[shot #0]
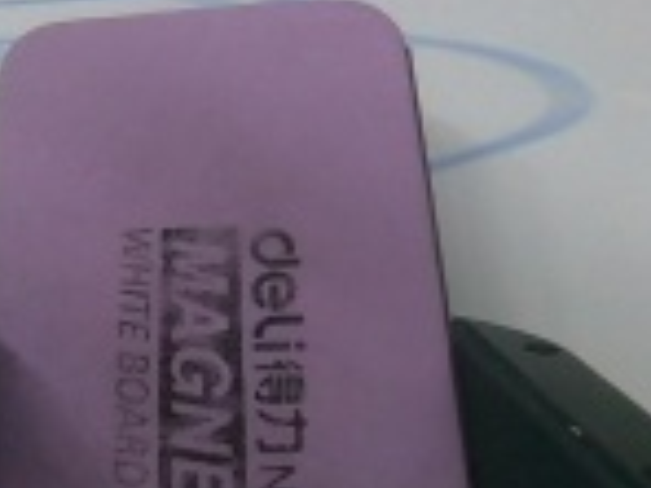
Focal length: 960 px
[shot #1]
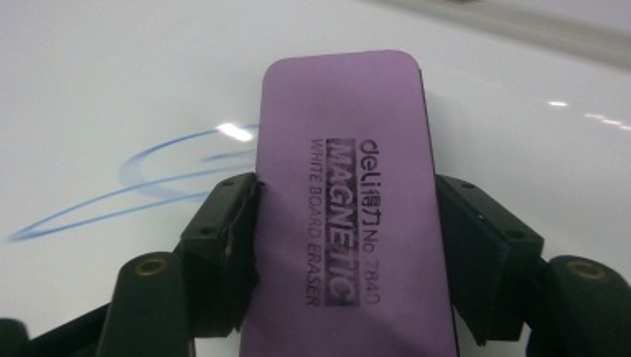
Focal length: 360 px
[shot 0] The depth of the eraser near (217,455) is 8.1 cm.
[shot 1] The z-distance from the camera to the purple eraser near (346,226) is 8.3 cm.
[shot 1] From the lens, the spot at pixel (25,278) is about 12.6 cm away.
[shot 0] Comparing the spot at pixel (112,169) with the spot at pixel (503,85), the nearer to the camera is the spot at pixel (112,169).
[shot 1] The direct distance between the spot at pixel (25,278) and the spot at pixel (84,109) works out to 7.3 cm.
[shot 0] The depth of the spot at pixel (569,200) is 14.6 cm.
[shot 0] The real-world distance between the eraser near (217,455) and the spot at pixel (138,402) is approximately 0.9 cm.
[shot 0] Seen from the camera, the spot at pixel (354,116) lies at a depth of 9.8 cm.
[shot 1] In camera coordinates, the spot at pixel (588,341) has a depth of 4.9 cm.
